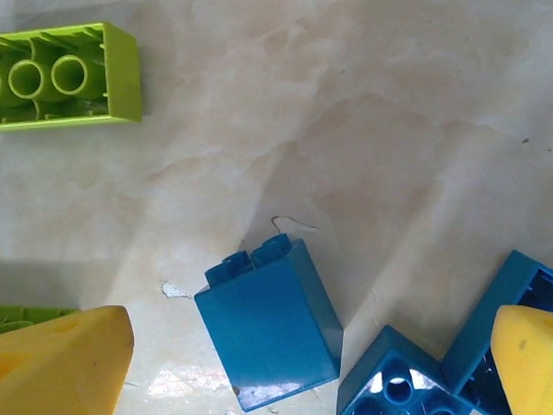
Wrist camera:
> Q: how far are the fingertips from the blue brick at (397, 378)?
4.8 cm away.
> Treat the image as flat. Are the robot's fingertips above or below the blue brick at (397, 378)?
The robot's fingertips appear above the blue brick at (397, 378) in the image.
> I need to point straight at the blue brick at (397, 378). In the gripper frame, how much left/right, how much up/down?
Move 2.6 cm right and 3.8 cm down.
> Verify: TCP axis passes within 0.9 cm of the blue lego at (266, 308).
no
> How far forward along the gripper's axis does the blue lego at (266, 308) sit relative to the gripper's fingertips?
Around 2.0 cm forward.
